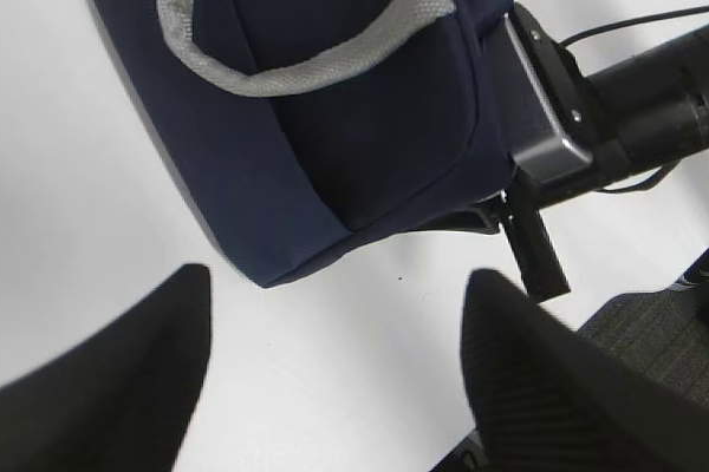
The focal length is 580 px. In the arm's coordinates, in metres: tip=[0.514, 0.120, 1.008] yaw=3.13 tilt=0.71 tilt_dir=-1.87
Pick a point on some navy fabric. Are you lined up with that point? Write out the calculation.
Navy fabric: pixel (299, 179)
Where the gripper would land if lowered vertically: (237, 342)
Error right in the picture ≈ 0.015 m
Error up in the picture ≈ 0.072 m
Picture right, in the arm's axes = (cos(yaw), sin(yaw)) = (cos(3.13), sin(3.13)) = (-1.000, 0.012)
Picture up, in the arm's axes = (-sin(yaw), cos(yaw)) = (-0.012, -1.000)
Move = error right × picture right + error up × picture up = 0.015 × (-1.000, 0.012) + 0.072 × (-0.012, -1.000) = (-0.016, -0.072) m
Goal = tip + move = (0.514, 0.120) + (-0.016, -0.072) = (0.498, 0.048) m
Length of the move = √((-0.016)² + (-0.072)²) = 0.074 m
Lined up (within 0.02 m)? 0.074 ≥ 0.02, so no
